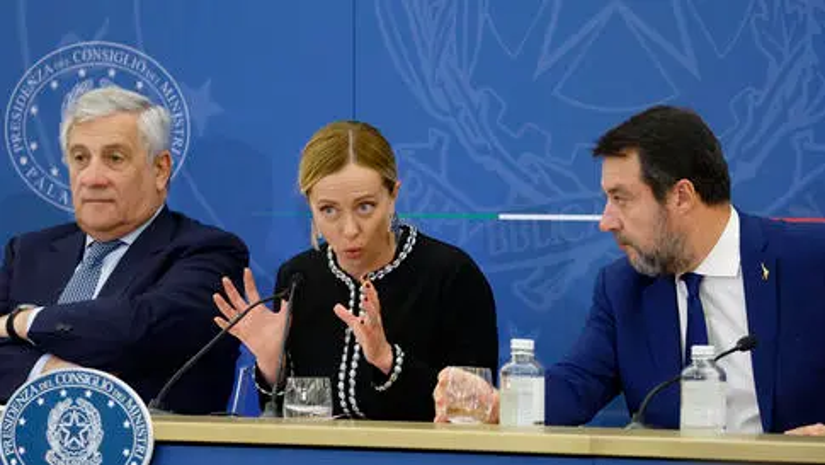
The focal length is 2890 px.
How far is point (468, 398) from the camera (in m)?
6.070
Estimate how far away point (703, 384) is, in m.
5.895
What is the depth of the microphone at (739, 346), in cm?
594.1
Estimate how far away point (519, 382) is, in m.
5.836
